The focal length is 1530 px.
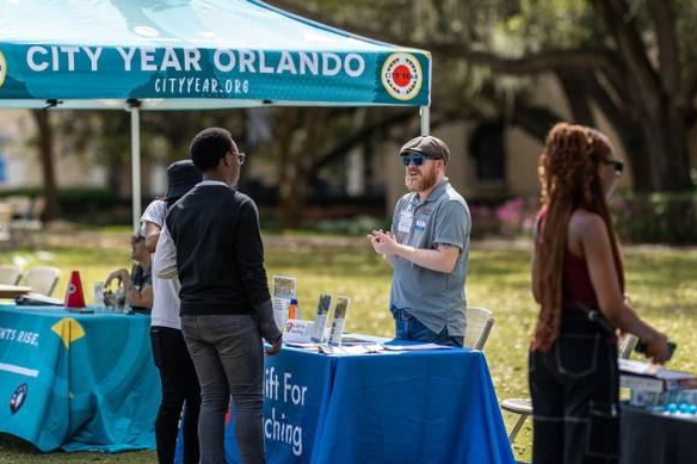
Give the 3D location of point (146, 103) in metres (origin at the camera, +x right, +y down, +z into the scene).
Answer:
(-1.65, -1.05, 12.36)

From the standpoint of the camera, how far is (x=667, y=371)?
20.4ft

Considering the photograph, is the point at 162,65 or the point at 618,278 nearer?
the point at 618,278

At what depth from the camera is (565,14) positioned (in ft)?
111

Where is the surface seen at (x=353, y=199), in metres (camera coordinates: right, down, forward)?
(0.17, -1.01, 47.80)

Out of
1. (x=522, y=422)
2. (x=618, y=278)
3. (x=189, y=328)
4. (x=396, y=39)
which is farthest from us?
(x=396, y=39)

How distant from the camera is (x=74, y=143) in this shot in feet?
147

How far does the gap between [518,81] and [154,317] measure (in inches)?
1108

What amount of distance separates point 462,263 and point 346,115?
1360 inches

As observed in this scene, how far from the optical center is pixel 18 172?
61.4 meters

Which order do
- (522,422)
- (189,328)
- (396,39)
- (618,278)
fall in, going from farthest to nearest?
(396,39), (522,422), (189,328), (618,278)

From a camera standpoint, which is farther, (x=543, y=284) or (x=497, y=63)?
(x=497, y=63)

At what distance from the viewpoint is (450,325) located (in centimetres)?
816

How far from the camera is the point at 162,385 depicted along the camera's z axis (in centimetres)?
792

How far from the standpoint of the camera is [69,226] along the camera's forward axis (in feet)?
132

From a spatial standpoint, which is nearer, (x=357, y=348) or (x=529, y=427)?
(x=357, y=348)

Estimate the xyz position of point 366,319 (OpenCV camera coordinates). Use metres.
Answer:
(0.21, 0.98, 17.34)

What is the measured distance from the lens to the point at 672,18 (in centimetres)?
2810

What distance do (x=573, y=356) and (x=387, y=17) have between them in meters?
28.3

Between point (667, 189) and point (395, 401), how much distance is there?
2397cm

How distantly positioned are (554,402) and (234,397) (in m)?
2.09

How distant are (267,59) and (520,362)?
5.59m

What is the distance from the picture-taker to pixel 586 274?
5.78m
